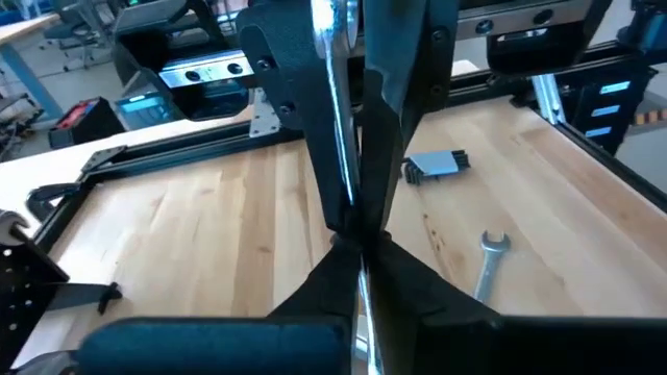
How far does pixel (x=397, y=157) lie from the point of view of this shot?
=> 10.4 centimeters.
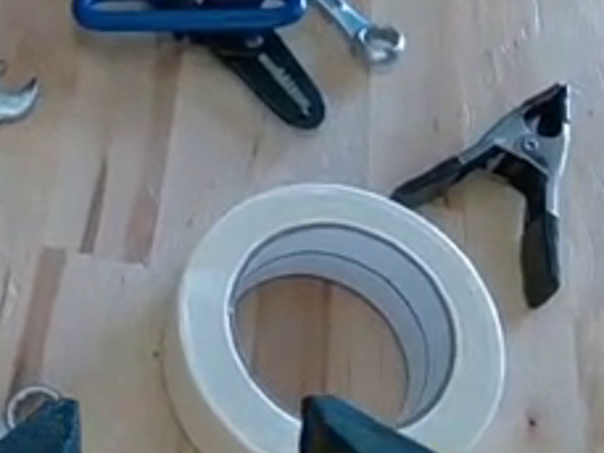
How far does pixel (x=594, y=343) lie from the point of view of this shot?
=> 37.5 centimeters.
